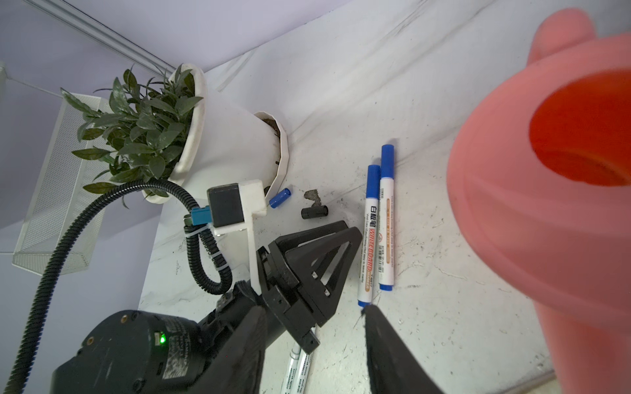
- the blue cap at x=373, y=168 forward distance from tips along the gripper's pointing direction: 161 mm
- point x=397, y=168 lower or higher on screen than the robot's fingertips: higher
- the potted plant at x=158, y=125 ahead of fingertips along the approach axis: 165 mm
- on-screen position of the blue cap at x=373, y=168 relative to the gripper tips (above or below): above
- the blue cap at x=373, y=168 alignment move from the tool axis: right 69 mm / up 0 mm
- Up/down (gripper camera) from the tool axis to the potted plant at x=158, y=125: up
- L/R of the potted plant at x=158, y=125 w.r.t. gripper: left
